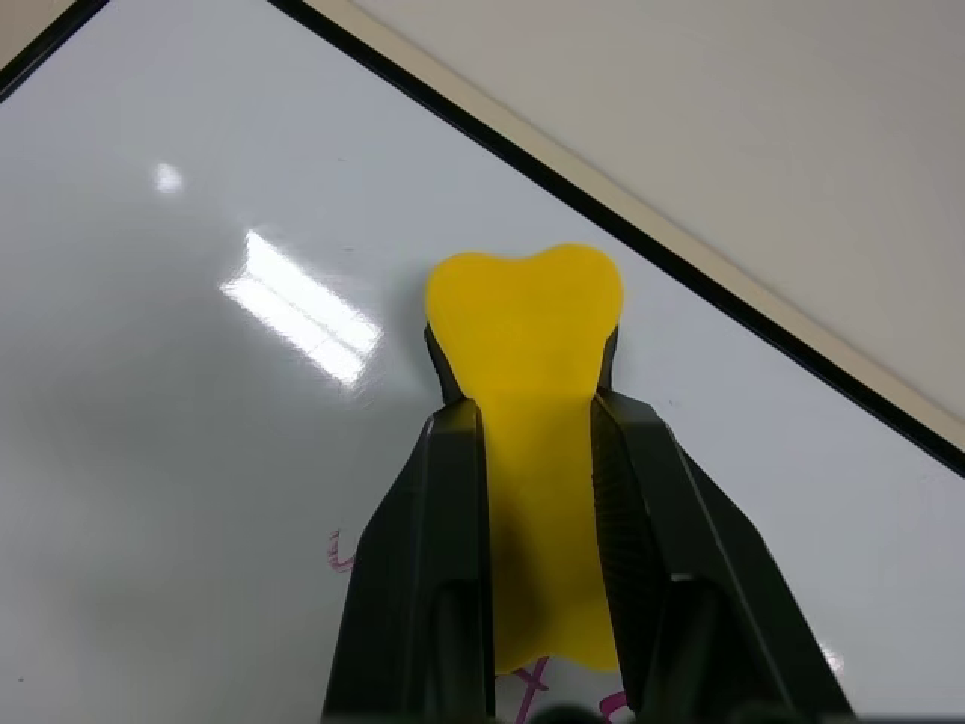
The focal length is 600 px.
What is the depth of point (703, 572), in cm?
6.2
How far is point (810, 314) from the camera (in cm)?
12.6
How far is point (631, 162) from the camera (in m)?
0.13
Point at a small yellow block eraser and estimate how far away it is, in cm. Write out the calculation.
Position in the image: (526, 341)
Edges: (523, 258), (540, 656)
Size in the image = √((540 − 523)² + (656 − 258)²) = 398 px
Real size ≈ 6.7 cm
Distance = focal length × real size / size in the image = 600 × 6.7 / 398 = 10.1 cm
